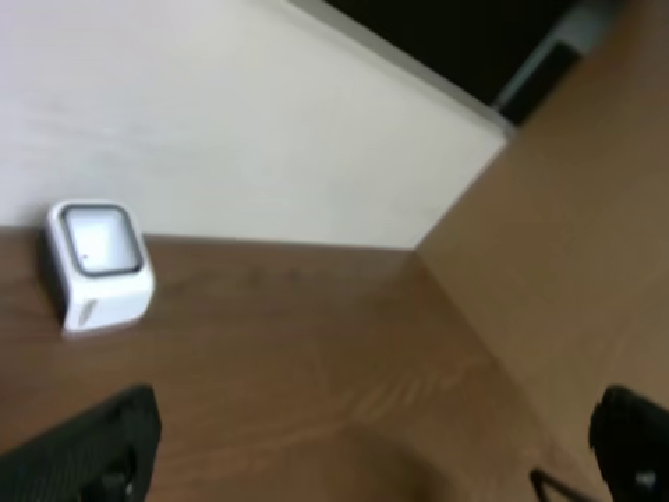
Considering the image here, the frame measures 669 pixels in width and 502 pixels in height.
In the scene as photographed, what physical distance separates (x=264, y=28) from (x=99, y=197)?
0.284m

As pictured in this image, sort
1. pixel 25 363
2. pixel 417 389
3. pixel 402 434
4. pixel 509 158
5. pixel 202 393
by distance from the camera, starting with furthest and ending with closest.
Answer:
pixel 509 158
pixel 417 389
pixel 402 434
pixel 202 393
pixel 25 363

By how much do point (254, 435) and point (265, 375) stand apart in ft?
0.290

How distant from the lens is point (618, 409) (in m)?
0.079

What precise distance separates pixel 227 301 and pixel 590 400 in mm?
723

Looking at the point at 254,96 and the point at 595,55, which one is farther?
the point at 595,55

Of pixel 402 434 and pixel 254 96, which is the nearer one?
pixel 254 96

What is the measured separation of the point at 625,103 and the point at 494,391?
61.5 centimetres

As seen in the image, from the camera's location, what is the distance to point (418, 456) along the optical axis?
2.133ft

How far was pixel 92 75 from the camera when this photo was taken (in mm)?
467

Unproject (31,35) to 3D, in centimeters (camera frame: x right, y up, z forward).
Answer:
(-26.4, 18.9, 41.7)

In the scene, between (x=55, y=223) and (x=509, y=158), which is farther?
(x=509, y=158)

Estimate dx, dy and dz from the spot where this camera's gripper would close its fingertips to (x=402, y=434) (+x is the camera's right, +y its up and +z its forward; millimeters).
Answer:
(94, -239, 570)

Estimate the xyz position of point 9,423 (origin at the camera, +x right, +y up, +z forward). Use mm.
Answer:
(-277, -147, 408)

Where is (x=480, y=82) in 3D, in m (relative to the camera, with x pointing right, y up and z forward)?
(0.302, 0.348, 0.913)

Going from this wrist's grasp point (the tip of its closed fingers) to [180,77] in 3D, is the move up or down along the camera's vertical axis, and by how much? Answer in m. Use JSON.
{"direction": "up", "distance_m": 0.225}

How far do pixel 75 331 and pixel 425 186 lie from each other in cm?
69.4

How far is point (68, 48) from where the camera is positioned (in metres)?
0.438

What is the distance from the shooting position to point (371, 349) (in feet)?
2.532

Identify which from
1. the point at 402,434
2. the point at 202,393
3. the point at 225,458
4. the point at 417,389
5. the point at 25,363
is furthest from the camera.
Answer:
the point at 417,389

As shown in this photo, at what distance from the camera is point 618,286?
2.685 feet

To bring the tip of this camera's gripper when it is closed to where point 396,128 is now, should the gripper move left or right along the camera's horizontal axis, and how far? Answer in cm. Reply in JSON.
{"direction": "right", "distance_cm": 10.0}

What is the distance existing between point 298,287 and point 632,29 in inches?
30.44

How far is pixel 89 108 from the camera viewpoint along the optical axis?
0.489 meters

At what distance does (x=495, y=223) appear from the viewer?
3.287 feet

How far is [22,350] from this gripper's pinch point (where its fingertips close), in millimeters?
478

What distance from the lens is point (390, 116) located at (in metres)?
0.736
